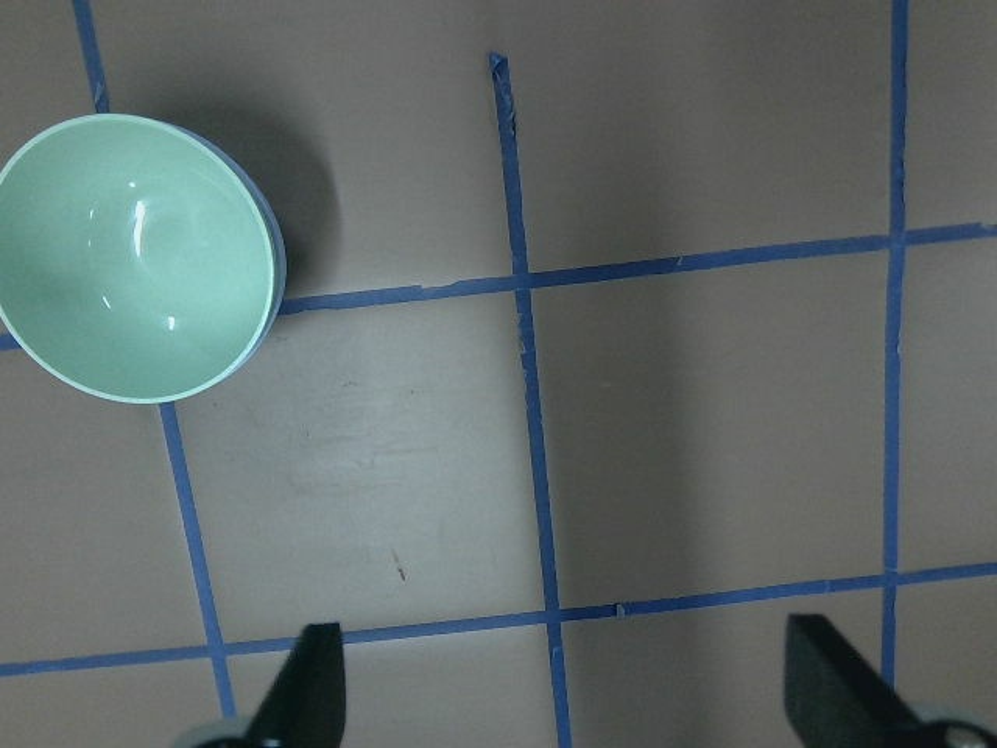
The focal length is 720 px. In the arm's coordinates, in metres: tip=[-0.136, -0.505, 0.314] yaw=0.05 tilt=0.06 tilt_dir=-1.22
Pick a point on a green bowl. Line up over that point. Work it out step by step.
Green bowl: at (144, 248)
Spot straight below the gripper: (515, 380)
Offset right in the picture: about -0.226 m
Offset up in the picture: about 0.090 m
Picture right, in the arm's axes = (cos(yaw), sin(yaw)) = (cos(0.05), sin(0.05)) = (0.999, 0.050)
Picture up, in the arm's axes = (-sin(yaw), cos(yaw)) = (-0.050, 0.999)
Move = offset right * picture right + offset up * picture up = -0.226 * (0.999, 0.050) + 0.090 * (-0.050, 0.999) = (-0.230, 0.079) m
New position = tip + move = (-0.136, -0.505) + (-0.230, 0.079) = (-0.366, -0.426) m
Distance to move = sqrt((-0.230)^2 + 0.079^2) = 0.243 m
Lined up already (within 0.02 m)? 0.243 >= 0.02, so no
